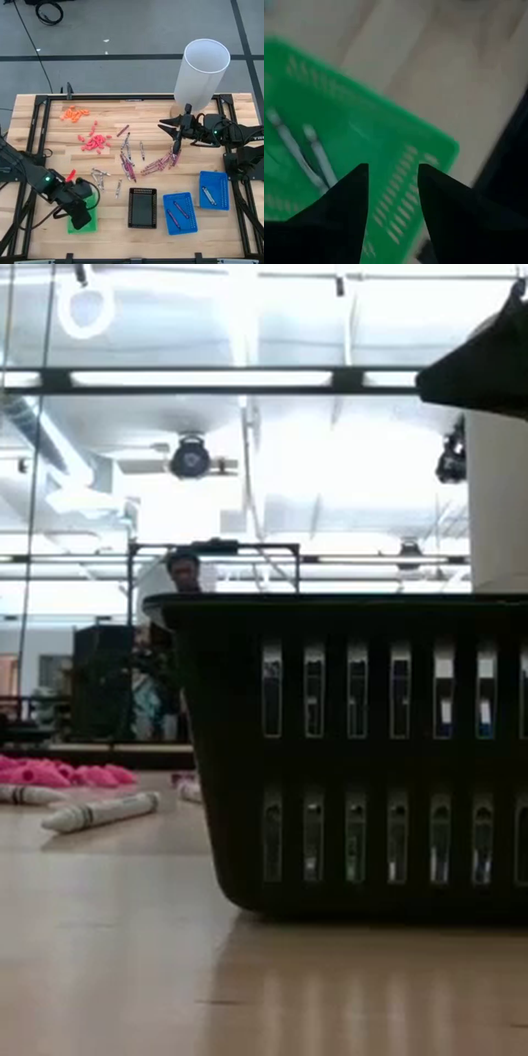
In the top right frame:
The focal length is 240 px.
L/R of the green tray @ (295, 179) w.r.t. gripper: left
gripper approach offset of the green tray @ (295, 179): 7.1 centimeters
